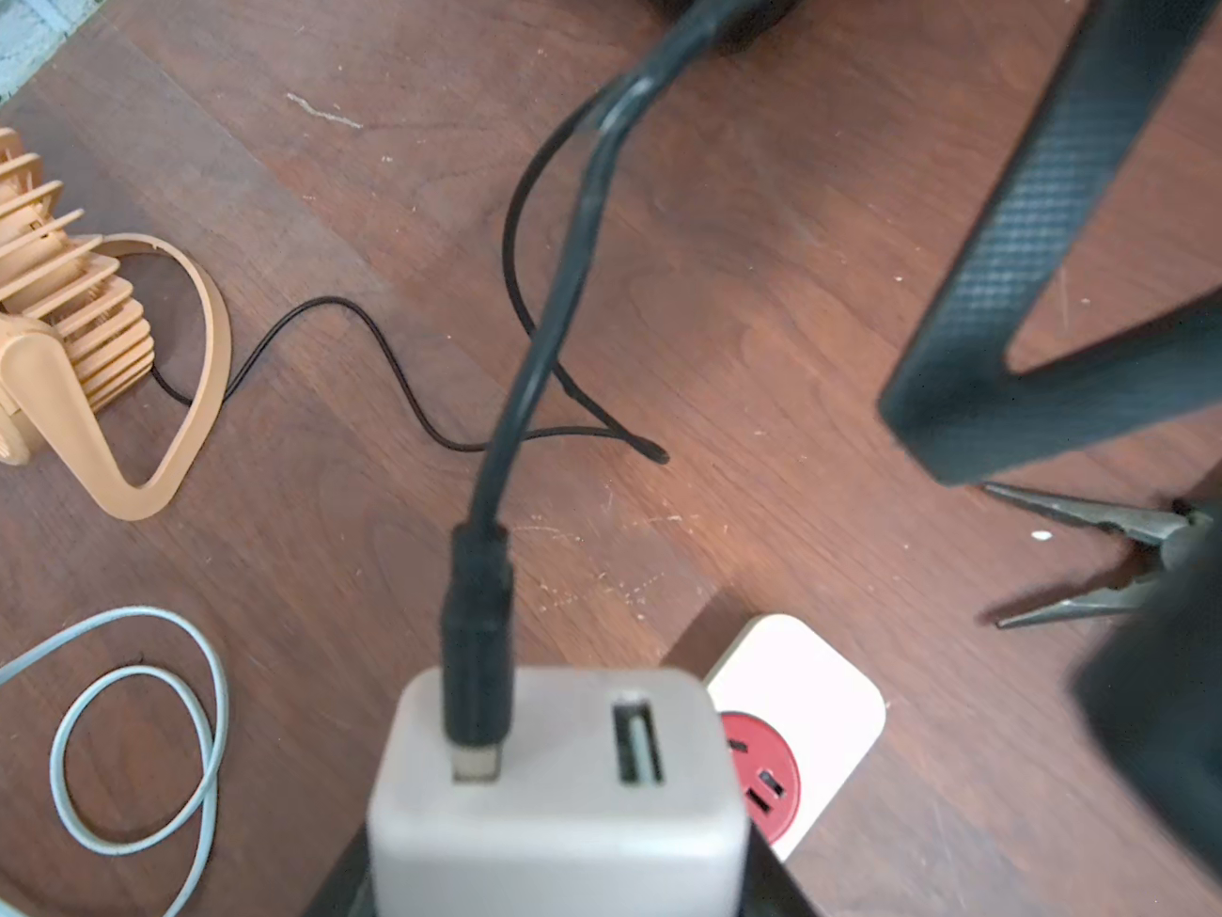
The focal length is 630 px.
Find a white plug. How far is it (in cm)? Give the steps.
Pixel: (557, 880)
Endpoints: (368, 837), (746, 837)
Apparent size = 746 - 368 = 378 px
Physical size ≈ 3.9 cm
Distance from the camera = focal length · physical size / apparent size = 630 · 3.9 / 378 = 6.5 cm
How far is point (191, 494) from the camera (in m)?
0.287
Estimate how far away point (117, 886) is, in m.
0.252
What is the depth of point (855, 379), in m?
0.242
